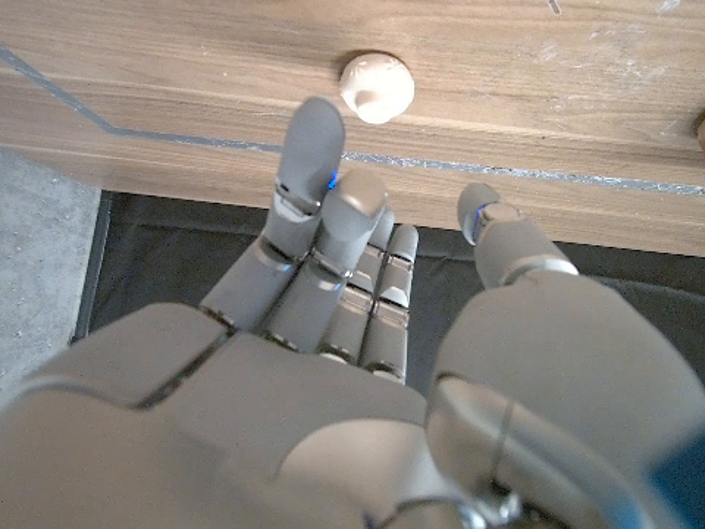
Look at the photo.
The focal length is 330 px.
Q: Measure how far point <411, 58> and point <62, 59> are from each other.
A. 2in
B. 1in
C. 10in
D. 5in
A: C
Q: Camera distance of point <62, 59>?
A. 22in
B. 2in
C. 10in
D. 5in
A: C
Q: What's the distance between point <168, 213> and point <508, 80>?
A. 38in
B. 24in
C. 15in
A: B
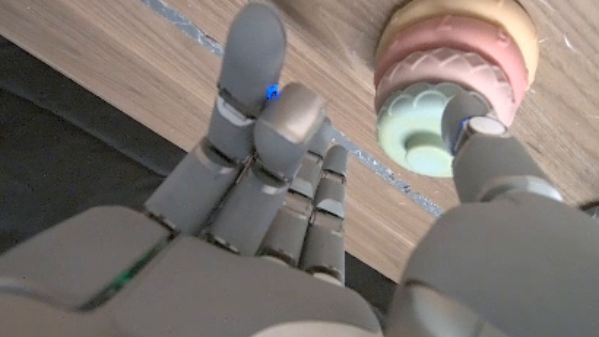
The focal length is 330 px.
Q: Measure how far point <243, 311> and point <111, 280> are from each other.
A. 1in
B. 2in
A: A
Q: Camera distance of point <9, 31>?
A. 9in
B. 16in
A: B
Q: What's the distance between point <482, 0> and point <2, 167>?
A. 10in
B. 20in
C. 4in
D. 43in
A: B
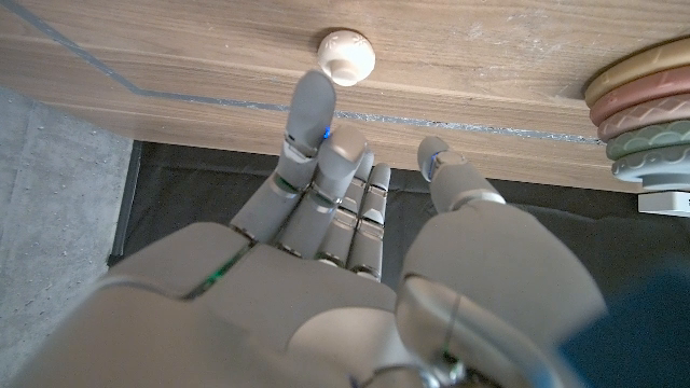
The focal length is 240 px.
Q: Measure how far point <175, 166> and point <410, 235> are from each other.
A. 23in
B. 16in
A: A
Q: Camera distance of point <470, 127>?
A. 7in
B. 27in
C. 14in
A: C
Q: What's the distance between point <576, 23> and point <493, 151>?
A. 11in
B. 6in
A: A
